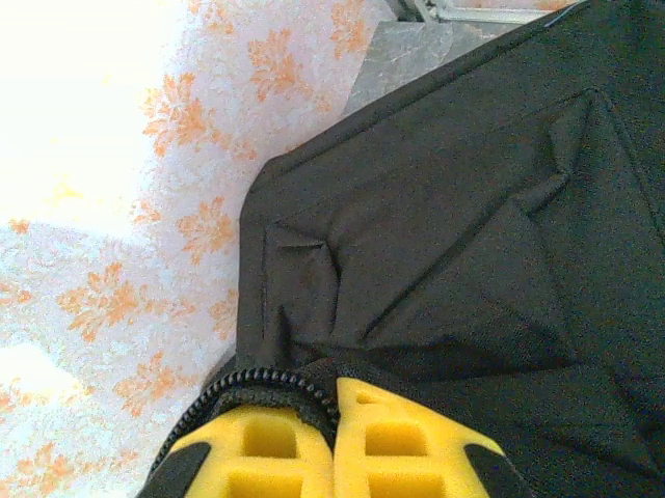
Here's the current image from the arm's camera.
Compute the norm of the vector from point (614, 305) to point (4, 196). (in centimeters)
37.2 cm

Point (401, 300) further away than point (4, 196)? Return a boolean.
true

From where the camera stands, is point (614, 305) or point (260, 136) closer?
point (614, 305)

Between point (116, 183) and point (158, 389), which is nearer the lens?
point (116, 183)

